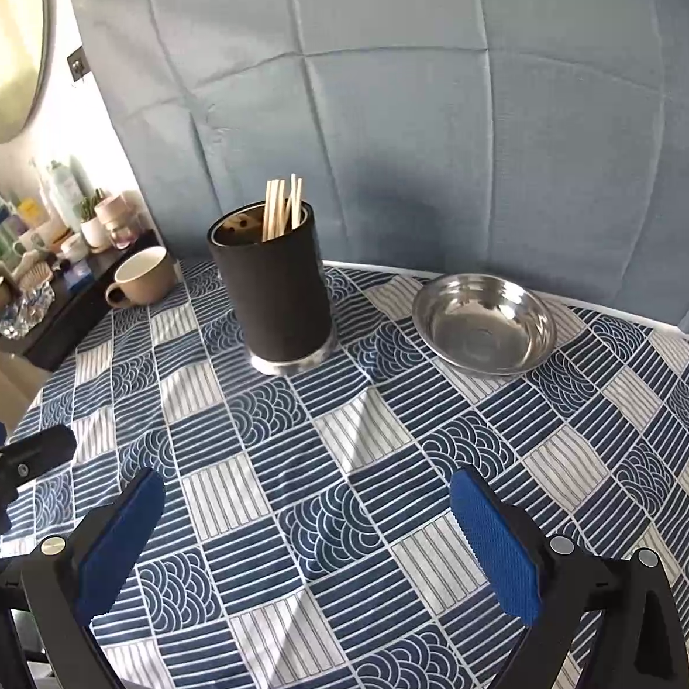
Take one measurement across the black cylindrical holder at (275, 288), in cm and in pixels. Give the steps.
Physical size: about 19.6 cm
Opposite edges: (256, 203), (286, 374)
Size in pixels = sqrt((286 - 256)^2 + (374 - 203)^2) = 174 px
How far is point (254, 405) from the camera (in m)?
0.388
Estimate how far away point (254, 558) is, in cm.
27.6
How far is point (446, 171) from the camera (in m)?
0.347
